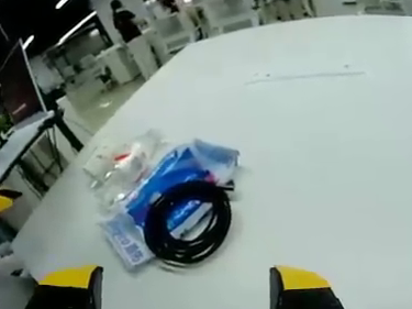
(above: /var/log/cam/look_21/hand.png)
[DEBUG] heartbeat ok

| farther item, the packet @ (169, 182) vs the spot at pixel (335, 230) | The packet @ (169, 182) |
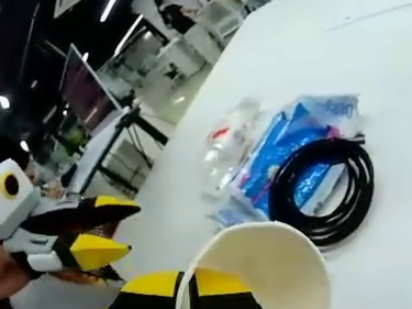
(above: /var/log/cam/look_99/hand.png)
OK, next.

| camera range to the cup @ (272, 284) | 4.4 inches |
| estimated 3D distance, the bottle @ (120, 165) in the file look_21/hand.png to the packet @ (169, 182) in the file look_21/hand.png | 4.2 inches |
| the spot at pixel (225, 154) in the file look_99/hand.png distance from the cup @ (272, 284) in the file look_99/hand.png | 9.3 inches |
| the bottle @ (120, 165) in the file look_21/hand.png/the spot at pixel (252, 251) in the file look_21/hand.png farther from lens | The bottle @ (120, 165) in the file look_21/hand.png |
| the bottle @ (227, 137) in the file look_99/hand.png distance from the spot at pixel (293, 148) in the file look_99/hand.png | 4.2 inches |
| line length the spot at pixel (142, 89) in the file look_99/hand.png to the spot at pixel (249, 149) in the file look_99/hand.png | 192.3 inches |
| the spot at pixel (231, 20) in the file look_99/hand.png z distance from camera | 105.0 inches |
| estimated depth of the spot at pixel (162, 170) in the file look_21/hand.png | 14.1 inches |
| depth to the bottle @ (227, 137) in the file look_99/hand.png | 13.1 inches |
